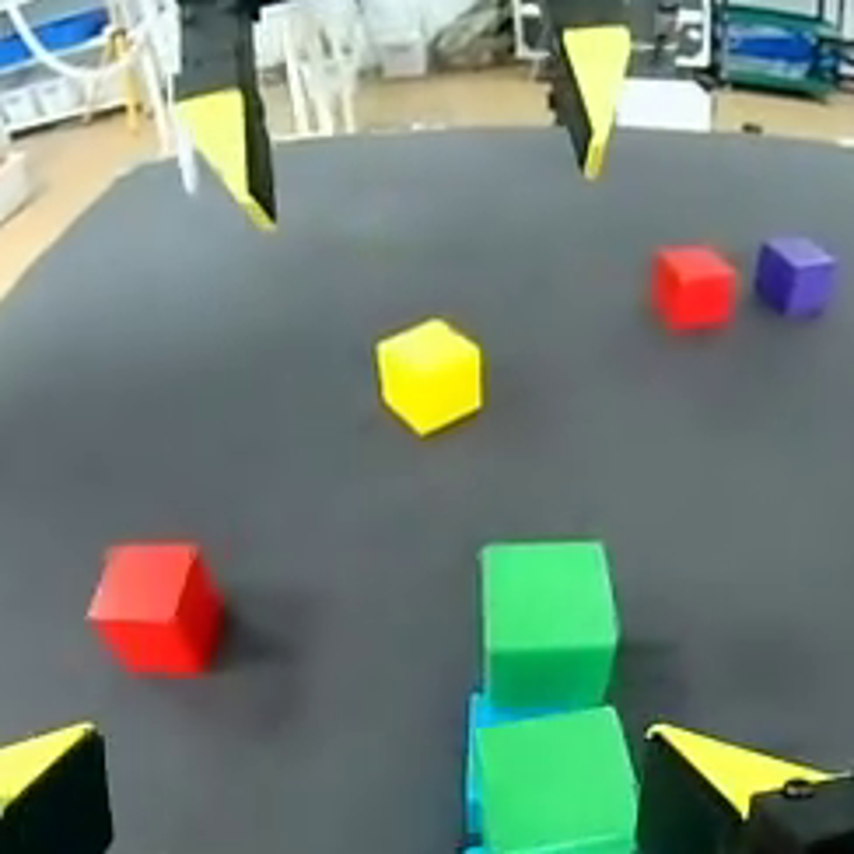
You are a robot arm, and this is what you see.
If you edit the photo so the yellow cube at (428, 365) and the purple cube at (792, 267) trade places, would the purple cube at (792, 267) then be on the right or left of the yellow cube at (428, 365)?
left
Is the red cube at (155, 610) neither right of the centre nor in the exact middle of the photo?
yes
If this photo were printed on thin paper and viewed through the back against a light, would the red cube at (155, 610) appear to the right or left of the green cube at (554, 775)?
right
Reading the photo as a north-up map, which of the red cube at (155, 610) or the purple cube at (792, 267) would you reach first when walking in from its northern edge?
the purple cube
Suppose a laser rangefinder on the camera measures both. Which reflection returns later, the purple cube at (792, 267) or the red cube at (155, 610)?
the purple cube
